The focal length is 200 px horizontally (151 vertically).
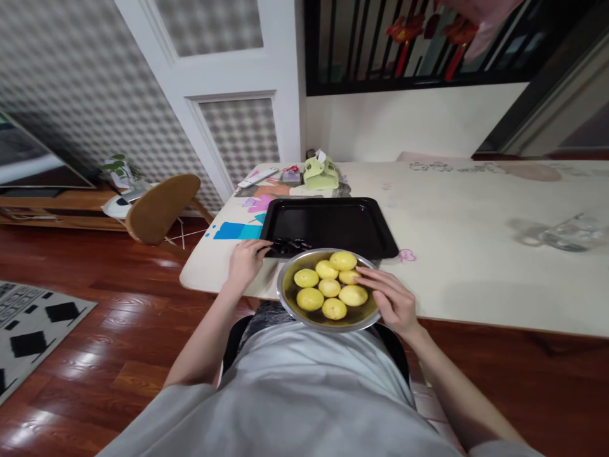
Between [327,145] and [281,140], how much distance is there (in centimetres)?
39.0

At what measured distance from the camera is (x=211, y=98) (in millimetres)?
864

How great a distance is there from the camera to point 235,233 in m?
0.565

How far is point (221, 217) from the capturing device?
0.619 meters

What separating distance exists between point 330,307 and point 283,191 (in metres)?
0.543

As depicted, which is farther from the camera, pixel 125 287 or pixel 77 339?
pixel 125 287

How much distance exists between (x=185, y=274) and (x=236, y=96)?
3.295 ft

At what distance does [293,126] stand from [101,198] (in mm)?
1549

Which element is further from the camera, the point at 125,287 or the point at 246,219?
the point at 125,287

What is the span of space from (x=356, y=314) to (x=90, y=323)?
1571mm

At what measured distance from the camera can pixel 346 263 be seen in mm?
392

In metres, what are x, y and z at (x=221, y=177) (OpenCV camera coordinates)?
(-0.554, -0.451, 1.270)

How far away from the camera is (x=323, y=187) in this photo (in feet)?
2.394

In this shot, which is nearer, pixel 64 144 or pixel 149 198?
pixel 149 198

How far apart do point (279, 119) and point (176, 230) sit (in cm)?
144.7

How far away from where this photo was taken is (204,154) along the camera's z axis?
1.140 m

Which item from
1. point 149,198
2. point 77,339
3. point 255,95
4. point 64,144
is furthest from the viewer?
point 64,144

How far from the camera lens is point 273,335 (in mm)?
421

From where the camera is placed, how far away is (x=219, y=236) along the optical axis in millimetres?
554

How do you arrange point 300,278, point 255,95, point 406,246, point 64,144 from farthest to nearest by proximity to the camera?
point 64,144 > point 255,95 > point 406,246 > point 300,278

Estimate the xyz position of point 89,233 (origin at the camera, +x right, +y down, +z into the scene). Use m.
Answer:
(-1.698, 0.048, 1.413)

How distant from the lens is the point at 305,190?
2.404 feet

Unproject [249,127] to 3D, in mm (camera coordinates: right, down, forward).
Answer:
(-288, -690, 995)
